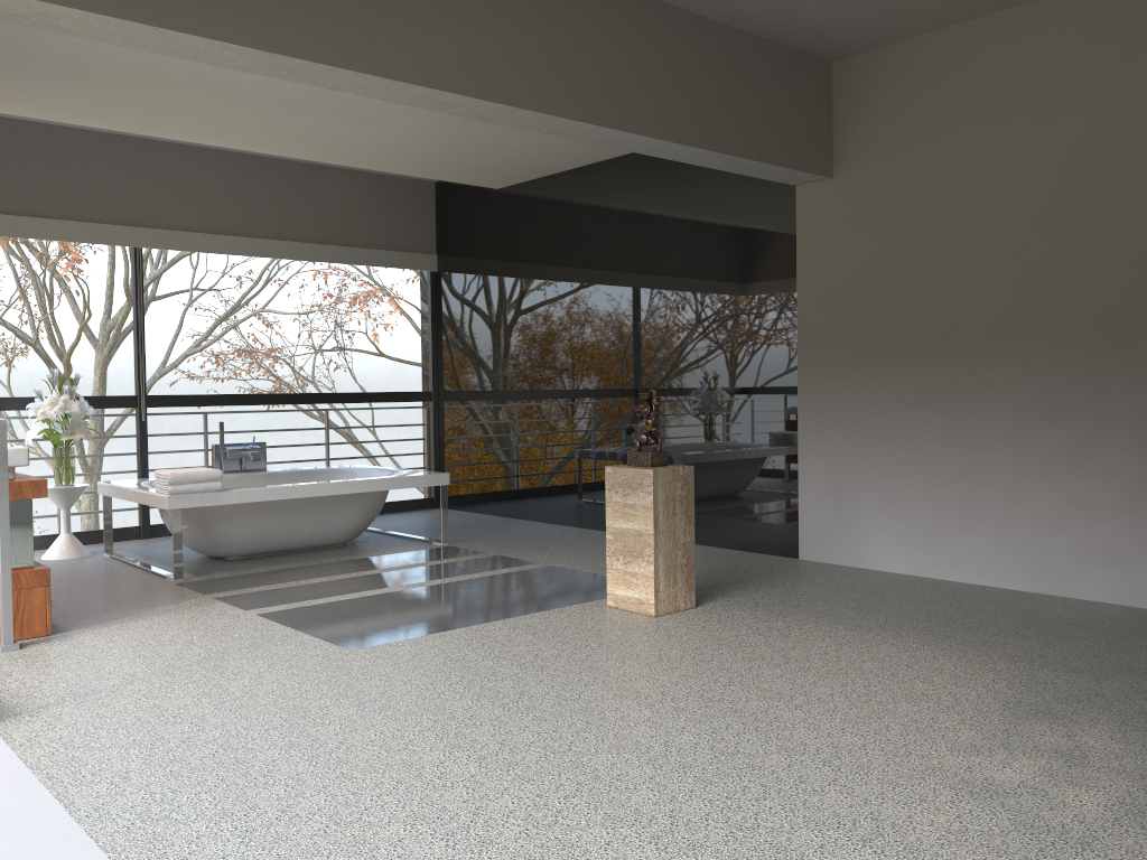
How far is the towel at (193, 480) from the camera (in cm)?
591.5
